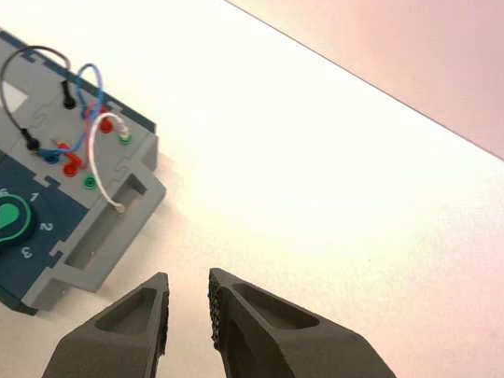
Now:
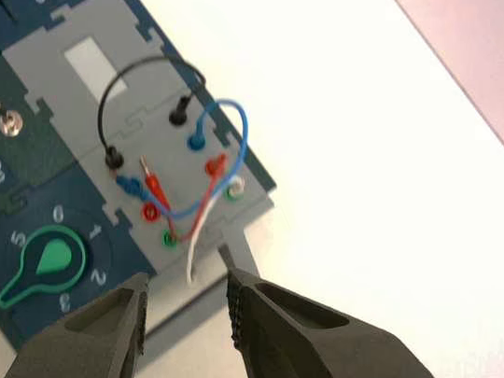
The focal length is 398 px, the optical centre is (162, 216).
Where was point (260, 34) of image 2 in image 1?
[123, 44]
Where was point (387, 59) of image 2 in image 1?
[221, 31]
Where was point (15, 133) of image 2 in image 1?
out of view
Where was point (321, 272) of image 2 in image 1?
[230, 190]
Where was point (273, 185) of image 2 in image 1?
[152, 124]
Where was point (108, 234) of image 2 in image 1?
[44, 194]
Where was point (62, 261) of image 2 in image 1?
[12, 216]
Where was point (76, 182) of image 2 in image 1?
[9, 168]
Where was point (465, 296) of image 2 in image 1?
[345, 171]
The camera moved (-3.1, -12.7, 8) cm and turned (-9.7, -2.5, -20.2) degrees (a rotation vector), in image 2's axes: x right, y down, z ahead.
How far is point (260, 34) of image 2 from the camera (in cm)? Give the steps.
Same point in image 1: (123, 44)
Lens distortion: small
Without the rotation = (123, 44) rotated by (9.7, 2.5, 20.2) degrees = (217, -42)
Shift in y = -42 − 34 = -76 px
Pixels from centre = -42 − 216 = -258 px
Depth = (focal length × move down − pixels from centre × move ahead) / shift = (398 × (-12.7) − (-258) × 8) / (-76) = (-5054.6 − (-2064)) / (-76) = -2990.6 / (-76) = 39.4 cm
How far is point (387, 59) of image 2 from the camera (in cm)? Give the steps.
Same point in image 1: (221, 31)
Lens distortion: small
Without the rotation = (221, 31) rotated by (9.7, 2.5, 20.2) degrees = (325, -20)
Shift in y = -20 − 59 = -79 px
Pixels from centre = -20 − 216 = -236 px
Depth = (focal length × move down − pixels from centre × move ahead) / shift = (398 × (-12.7) − (-236) × 8) / (-79) = (-5054.6 − (-1888)) / (-79) = -3166.6 / (-79) = 40.1 cm
